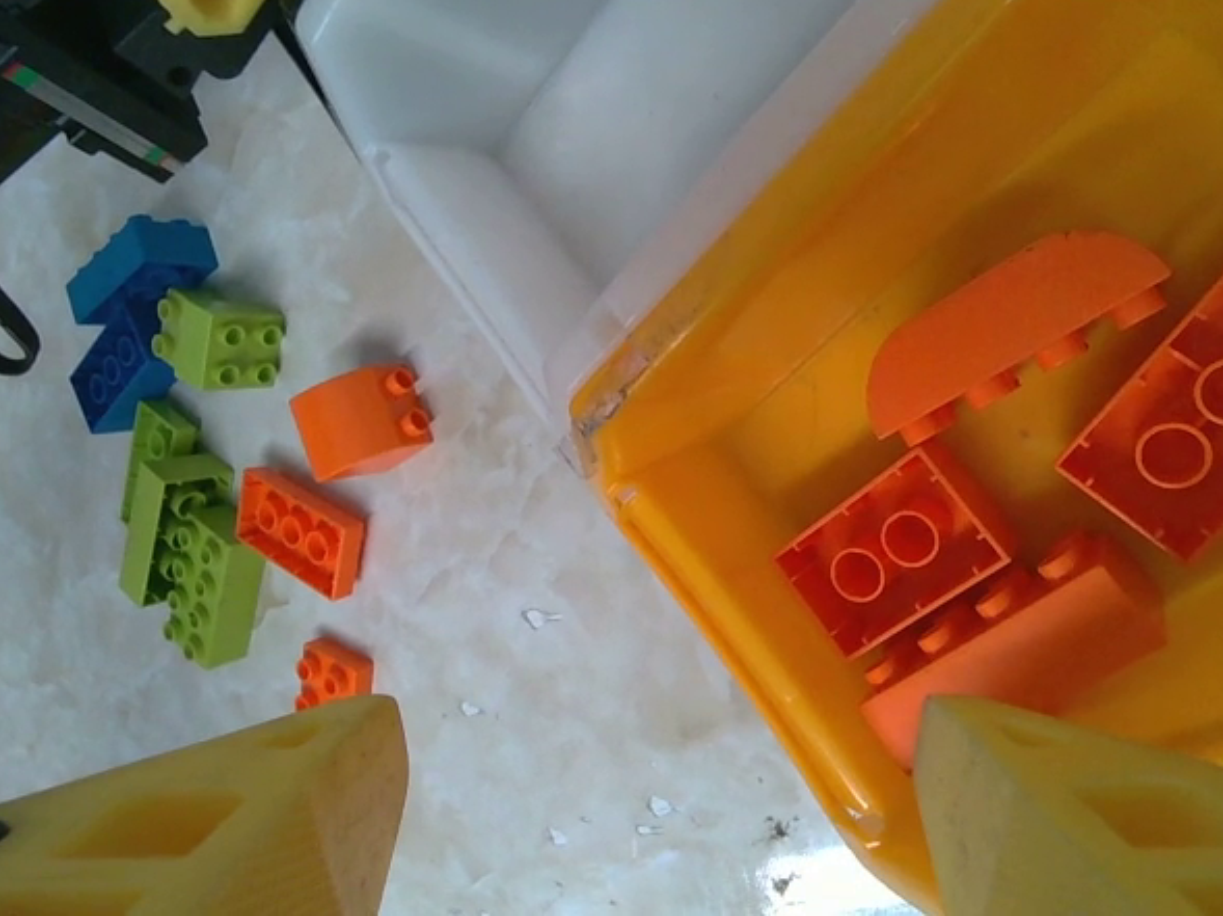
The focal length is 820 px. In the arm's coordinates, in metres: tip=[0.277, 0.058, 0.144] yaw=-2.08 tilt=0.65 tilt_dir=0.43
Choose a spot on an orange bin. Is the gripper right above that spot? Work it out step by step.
Orange bin: at (968, 148)
Spot straight below the gripper: (915, 542)
Error right in the picture ≈ 0.013 m
Error up in the picture ≈ 0.086 m
Picture right, in the arm's axes = (cos(yaw), sin(yaw)) = (cos(-2.08), sin(-2.08)) = (-0.487, -0.873)
Picture up, in the arm's axes = (-sin(yaw), cos(yaw)) = (0.873, -0.487)
Move = error right · picture right + error up · picture up = 0.013 · (-0.487, -0.873) + 0.086 · (0.873, -0.487) = (0.069, -0.053) m
New position = tip + move = (0.277, 0.058) + (0.069, -0.053) = (0.346, 0.005) m
Distance to move = √(0.069² + (-0.053)²) = 0.087 m
Lined up (within 0.02 m)? 0.087 ≥ 0.02, so no
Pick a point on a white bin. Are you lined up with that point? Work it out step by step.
White bin: at (530, 44)
Spot straight below the gripper: (915, 542)
Error right in the picture ≈ -0.112 m
Error up in the picture ≈ 0.135 m
Picture right, in the arm's axes = (cos(yaw), sin(yaw)) = (cos(-2.08), sin(-2.08)) = (-0.487, -0.873)
Picture up, in the arm's axes = (-sin(yaw), cos(yaw)) = (0.873, -0.487)
Move = error right · picture right + error up · picture up = -0.112 · (-0.487, -0.873) + 0.135 · (0.873, -0.487) = (0.172, 0.032) m
New position = tip + move = (0.277, 0.058) + (0.172, 0.032) = (0.449, 0.090) m
Distance to move = √(0.172² + 0.032²) = 0.175 m
Lined up (within 0.02 m)? 0.175 ≥ 0.02, so no
